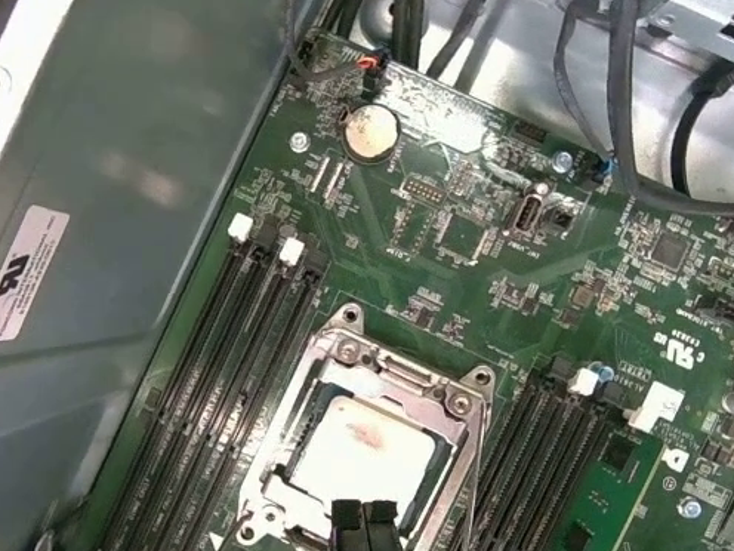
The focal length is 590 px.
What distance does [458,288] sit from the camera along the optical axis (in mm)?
228

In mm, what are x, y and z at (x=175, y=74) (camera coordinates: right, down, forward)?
(-48, -50, 145)

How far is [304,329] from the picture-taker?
225 millimetres

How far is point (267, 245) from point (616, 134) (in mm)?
121

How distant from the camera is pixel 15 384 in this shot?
0.437 feet

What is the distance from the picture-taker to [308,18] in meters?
0.228

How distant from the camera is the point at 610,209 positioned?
0.759 ft

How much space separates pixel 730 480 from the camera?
229 millimetres

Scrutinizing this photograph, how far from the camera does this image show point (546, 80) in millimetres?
246

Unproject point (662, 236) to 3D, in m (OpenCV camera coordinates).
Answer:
(0.112, -0.015, 0.231)

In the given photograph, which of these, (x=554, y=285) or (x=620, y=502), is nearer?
(x=620, y=502)

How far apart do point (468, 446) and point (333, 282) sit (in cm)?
8.1

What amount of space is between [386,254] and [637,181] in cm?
9.1

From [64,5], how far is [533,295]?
189mm

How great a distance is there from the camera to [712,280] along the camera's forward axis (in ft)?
0.759

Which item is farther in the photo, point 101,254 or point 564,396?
point 564,396

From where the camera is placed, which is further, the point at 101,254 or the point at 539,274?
the point at 539,274
